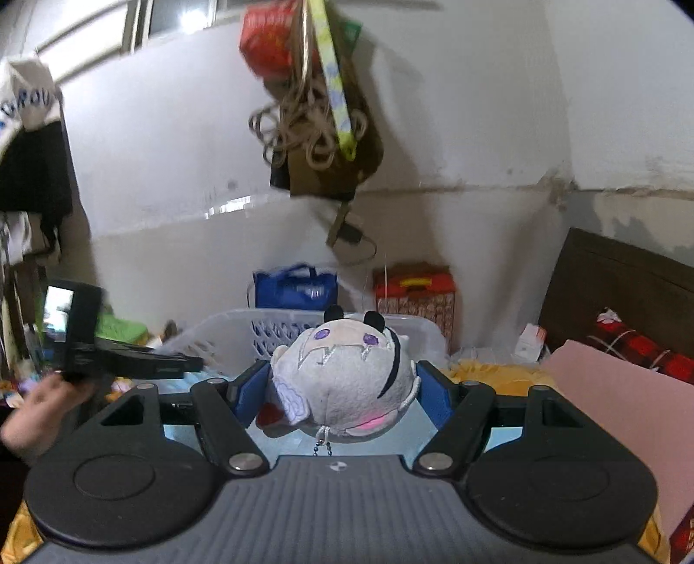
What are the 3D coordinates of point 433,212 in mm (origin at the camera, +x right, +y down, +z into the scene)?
(280, -248, 964)

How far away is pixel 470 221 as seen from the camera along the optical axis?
3.194 ft

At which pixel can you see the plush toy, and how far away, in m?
(347,382), 0.117 m

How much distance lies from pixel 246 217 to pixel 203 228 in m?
0.15

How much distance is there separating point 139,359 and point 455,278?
973 millimetres

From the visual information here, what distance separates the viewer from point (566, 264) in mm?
931

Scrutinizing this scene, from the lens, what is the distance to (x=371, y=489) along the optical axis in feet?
0.16

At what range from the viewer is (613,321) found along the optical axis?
65.3cm

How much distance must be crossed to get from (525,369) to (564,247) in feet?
1.75

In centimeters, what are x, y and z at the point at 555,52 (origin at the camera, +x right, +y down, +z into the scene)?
(79.9, -90.5, 76.2)

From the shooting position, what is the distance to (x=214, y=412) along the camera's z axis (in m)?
0.07

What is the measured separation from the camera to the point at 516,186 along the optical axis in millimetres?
938

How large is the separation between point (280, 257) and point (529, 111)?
99.1 cm

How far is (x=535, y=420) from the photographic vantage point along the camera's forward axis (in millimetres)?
65

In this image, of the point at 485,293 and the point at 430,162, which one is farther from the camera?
the point at 485,293

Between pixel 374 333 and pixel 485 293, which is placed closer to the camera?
pixel 374 333

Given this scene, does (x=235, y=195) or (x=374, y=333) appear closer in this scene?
(x=374, y=333)

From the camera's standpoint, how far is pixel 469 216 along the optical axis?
0.97m
